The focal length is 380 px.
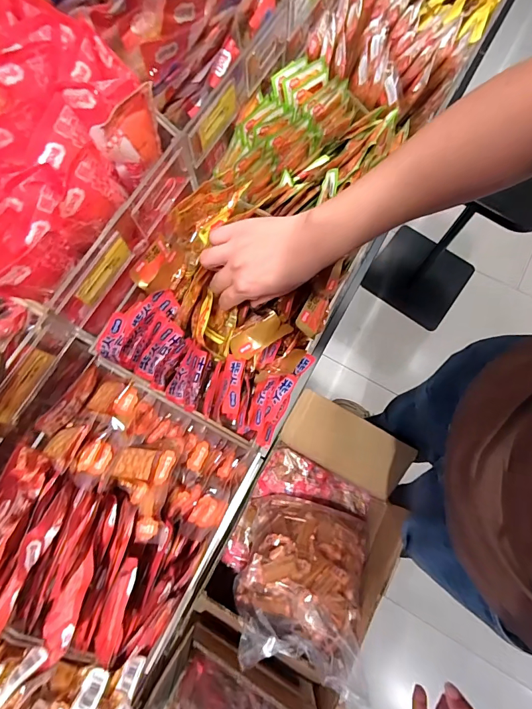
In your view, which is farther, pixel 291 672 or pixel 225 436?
pixel 291 672

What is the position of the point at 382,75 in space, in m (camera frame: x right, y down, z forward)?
(0.168, -0.403, 0.532)

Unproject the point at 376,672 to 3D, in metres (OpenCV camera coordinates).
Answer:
(0.427, 1.231, 1.550)

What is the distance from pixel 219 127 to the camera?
462 millimetres

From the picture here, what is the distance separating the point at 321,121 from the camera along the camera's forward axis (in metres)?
0.527

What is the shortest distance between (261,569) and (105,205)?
0.722 metres

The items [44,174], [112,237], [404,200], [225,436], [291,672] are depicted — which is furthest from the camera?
[291,672]

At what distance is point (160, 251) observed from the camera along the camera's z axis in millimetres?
476

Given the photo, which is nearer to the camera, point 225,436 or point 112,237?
point 112,237

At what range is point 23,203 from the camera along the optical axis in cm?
30.9

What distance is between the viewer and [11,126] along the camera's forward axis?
12.20 inches

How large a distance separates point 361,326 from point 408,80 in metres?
0.955

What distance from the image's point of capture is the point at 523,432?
356 mm

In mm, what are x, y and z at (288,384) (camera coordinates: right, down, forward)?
(28, 36, 470)

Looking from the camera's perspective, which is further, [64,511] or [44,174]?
[64,511]

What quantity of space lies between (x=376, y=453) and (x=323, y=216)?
2.095 ft

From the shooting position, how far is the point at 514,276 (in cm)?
142.8

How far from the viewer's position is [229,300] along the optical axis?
42.7cm

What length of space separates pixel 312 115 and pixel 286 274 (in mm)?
291

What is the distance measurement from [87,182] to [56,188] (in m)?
0.028

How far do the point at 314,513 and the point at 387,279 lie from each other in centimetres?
91.6

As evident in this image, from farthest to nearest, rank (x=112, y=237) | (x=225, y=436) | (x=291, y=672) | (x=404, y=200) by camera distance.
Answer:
(x=291, y=672) > (x=225, y=436) > (x=112, y=237) > (x=404, y=200)

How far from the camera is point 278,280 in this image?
1.274ft
